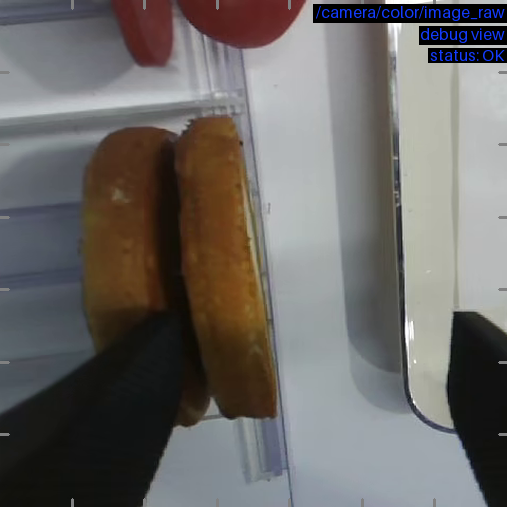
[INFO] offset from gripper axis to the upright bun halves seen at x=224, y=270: left: 2cm; up: 1cm
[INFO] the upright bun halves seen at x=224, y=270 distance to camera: 13cm
